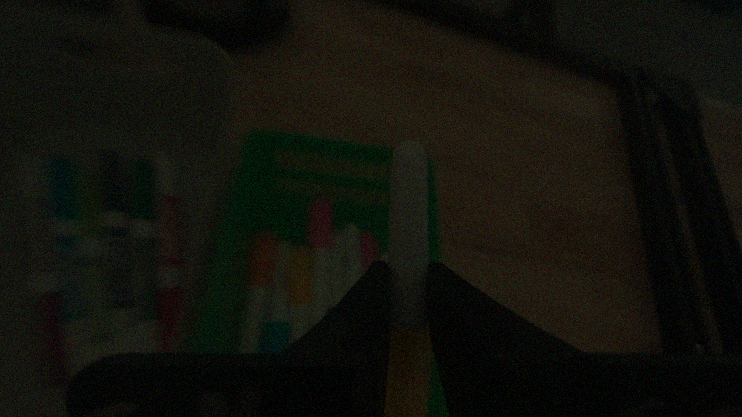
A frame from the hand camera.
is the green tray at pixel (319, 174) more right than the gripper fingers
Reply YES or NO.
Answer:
NO
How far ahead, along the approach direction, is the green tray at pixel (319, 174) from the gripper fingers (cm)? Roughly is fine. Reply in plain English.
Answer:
Approx. 13 cm.
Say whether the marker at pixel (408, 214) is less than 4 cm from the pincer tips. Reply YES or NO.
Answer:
YES
